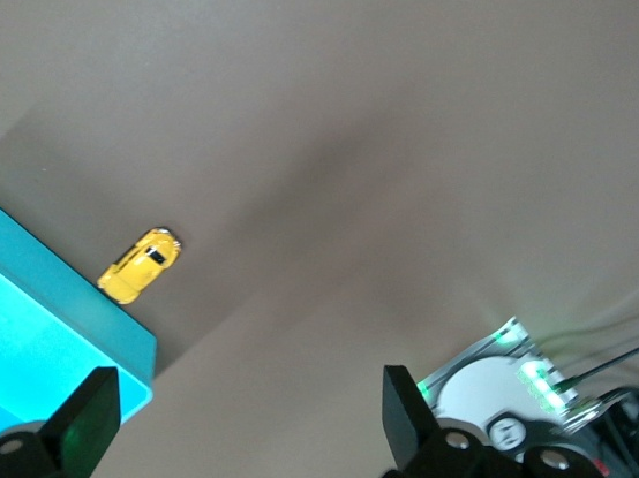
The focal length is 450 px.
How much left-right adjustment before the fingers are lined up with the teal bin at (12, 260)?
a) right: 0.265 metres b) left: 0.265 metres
b) left: 0.265 metres
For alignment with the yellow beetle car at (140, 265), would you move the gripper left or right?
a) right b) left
b) left
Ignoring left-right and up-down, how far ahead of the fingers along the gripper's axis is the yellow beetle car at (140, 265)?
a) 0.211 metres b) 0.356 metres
b) 0.356 metres
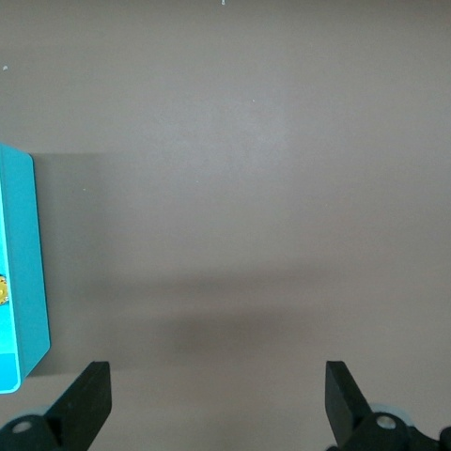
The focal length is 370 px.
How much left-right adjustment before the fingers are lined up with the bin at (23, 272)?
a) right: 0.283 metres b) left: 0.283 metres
b) left: 0.283 metres
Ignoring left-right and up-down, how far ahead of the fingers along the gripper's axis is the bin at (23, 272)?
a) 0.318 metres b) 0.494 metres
a) 0.318 metres
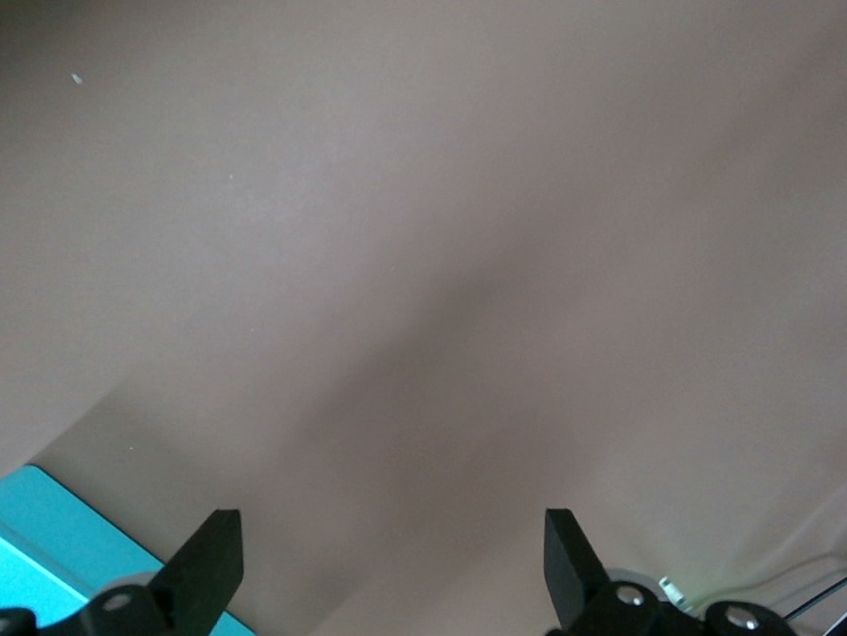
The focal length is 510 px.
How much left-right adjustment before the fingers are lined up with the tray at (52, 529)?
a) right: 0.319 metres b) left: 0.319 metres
b) left: 0.319 metres
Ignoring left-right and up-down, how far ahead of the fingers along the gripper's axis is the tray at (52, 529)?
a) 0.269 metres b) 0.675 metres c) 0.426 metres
a) 0.269 metres
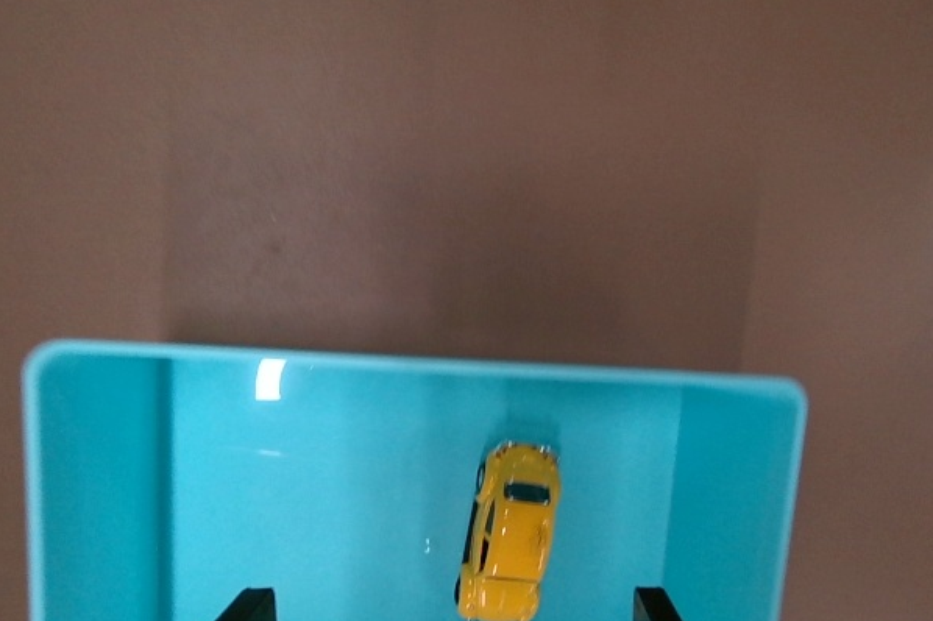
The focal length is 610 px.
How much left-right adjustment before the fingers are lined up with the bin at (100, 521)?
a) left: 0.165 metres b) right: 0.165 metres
a) left: 0.165 metres
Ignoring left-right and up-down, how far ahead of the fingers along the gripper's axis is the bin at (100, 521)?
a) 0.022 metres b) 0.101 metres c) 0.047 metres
b) 0.101 metres
